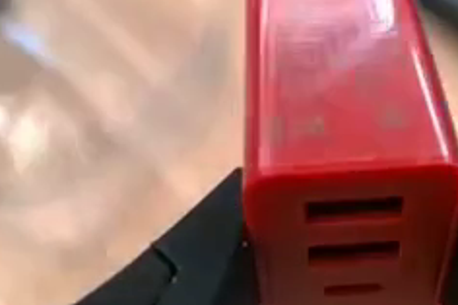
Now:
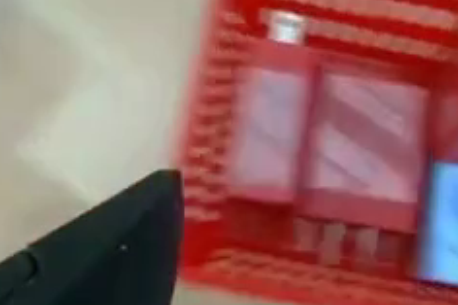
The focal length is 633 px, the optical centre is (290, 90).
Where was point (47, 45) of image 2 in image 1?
hidden
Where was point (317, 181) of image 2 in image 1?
out of view
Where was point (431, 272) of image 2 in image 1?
out of view
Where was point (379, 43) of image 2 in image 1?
out of view
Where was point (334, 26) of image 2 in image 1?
hidden
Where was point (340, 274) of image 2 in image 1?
out of view
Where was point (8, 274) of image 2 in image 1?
on the gripper
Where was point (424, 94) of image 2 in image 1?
out of view
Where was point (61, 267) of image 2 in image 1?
on the gripper
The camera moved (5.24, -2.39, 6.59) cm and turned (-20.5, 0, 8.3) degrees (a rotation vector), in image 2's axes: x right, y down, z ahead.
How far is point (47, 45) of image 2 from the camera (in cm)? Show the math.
In image 1: hidden, so can't triangulate
Depth: about 26.2 cm
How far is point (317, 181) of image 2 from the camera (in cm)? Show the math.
In image 1: out of view, so can't triangulate
Depth: about 22.5 cm
